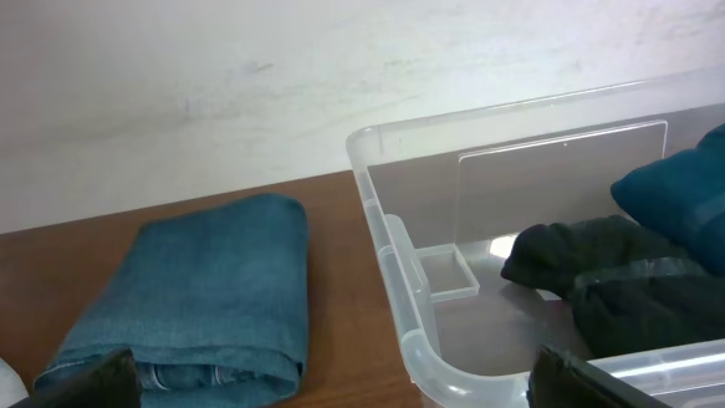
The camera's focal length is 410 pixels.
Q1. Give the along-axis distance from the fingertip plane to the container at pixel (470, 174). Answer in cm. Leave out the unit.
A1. 28.5

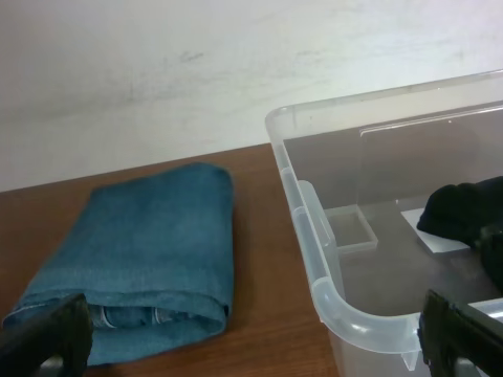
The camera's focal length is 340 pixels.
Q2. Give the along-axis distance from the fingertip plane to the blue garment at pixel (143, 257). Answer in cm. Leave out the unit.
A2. 18.6

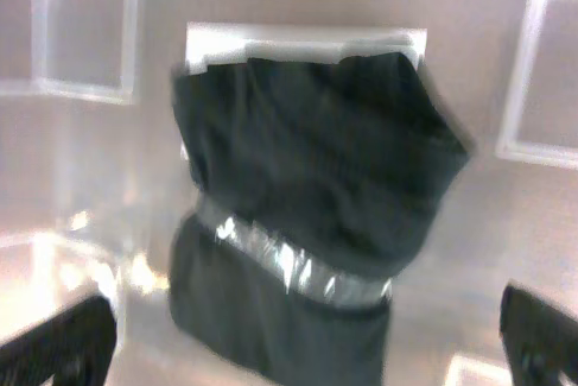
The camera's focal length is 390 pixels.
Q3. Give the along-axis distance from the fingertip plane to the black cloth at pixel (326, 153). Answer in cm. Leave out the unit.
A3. 7.4

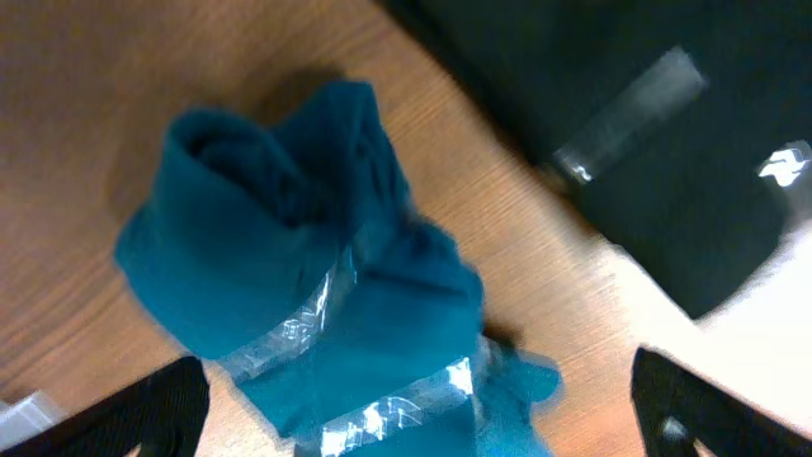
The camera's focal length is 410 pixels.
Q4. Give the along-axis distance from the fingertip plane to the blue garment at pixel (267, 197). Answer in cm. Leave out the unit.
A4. 5.5

